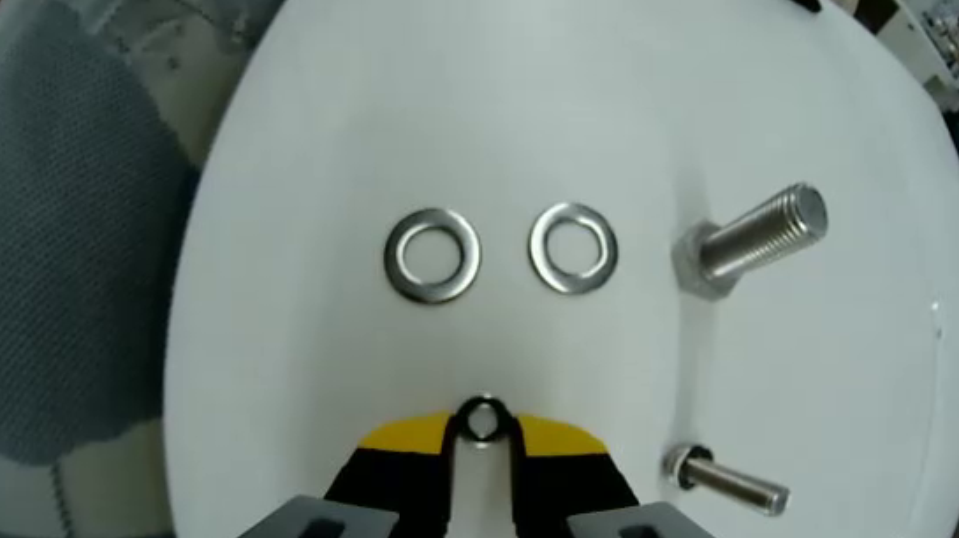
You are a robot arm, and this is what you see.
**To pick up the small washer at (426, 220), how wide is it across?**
About 4 cm, judging by the image.

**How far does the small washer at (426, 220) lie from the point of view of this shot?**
Around 14 cm.

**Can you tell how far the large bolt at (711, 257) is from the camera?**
About 12 cm from the camera.

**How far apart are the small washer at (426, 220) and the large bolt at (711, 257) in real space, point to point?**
11 cm

